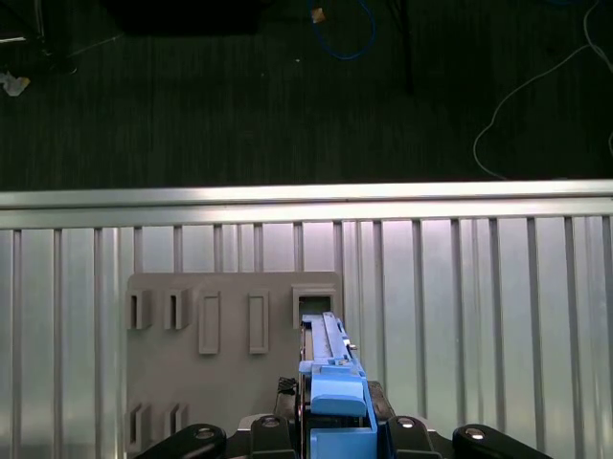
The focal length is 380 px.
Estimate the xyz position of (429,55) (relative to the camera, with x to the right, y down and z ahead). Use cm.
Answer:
(40.7, -59.3, 124.8)

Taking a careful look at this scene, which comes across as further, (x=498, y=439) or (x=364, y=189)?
(x=364, y=189)

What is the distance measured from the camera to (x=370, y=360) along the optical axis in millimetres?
376

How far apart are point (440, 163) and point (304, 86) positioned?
0.509 meters

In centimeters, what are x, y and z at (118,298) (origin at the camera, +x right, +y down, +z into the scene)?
(-18.5, 6.3, 37.0)

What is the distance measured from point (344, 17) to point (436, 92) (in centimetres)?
39.2

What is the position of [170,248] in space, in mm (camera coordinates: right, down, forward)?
(-134, 14, 373)

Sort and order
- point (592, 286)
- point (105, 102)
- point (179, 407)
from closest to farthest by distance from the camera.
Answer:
point (179, 407), point (592, 286), point (105, 102)

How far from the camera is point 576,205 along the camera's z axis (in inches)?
15.24

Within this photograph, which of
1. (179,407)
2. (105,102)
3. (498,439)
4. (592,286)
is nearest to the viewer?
(498,439)

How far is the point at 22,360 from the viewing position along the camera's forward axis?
1.197 ft

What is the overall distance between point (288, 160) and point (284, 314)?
0.911 meters

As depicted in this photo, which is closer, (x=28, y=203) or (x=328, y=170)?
(x=28, y=203)

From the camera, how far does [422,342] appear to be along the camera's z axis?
37.9 centimetres

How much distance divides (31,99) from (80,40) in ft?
0.816

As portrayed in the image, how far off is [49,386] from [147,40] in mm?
1184

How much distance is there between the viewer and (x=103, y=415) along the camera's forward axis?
0.366 metres

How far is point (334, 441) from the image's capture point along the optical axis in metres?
0.108

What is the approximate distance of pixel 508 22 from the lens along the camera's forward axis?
4.143ft

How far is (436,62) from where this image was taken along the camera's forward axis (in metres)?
1.248

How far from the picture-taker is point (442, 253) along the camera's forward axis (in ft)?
1.256

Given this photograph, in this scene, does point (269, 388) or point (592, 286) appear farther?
point (592, 286)

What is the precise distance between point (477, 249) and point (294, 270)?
0.614ft
